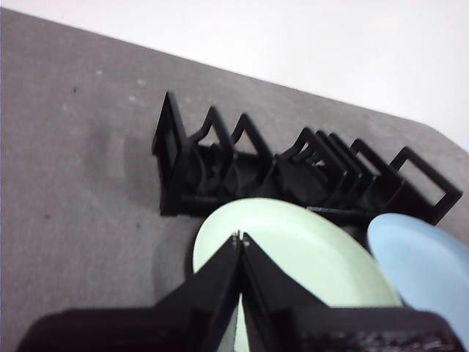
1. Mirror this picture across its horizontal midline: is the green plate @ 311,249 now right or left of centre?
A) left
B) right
B) right
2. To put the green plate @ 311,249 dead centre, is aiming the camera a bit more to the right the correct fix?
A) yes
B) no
A) yes
